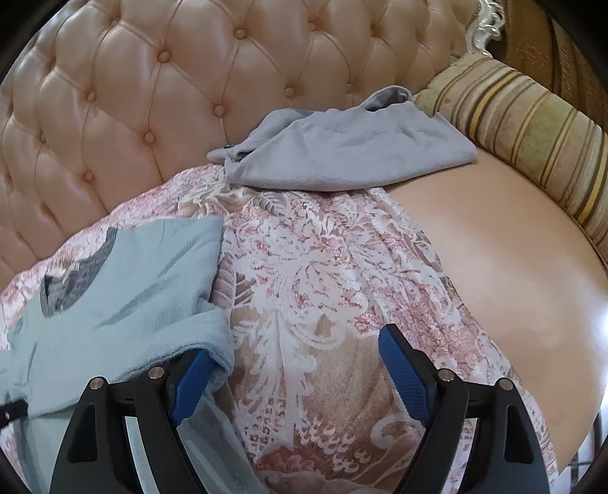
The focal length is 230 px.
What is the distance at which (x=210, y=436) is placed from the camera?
8.6 centimetres

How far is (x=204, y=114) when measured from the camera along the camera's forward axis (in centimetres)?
31.5

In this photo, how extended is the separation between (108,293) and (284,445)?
177mm

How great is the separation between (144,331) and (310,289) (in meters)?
0.114

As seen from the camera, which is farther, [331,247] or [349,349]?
[331,247]

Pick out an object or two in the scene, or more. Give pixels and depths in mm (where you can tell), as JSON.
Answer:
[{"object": "bare leather seat", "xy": [512, 247]}, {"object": "grey garment", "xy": [342, 151], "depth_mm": 269}, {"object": "striped bolster cushion", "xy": [532, 144]}]

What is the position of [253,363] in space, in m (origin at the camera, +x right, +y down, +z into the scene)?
(-0.026, 0.056, 0.120)

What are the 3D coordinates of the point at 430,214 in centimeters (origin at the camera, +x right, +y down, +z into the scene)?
(12.7, -4.7, 20.3)

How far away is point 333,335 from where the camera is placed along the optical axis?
0.435 ft

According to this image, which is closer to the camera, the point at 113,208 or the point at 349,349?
the point at 349,349

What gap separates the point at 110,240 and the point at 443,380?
0.977ft

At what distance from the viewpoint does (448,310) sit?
0.139 metres

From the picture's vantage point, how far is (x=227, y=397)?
105 mm

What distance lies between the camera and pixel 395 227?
0.200 metres

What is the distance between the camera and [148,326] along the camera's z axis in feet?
0.403

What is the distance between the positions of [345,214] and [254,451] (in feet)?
0.650

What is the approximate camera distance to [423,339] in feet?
0.424

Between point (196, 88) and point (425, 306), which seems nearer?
point (425, 306)
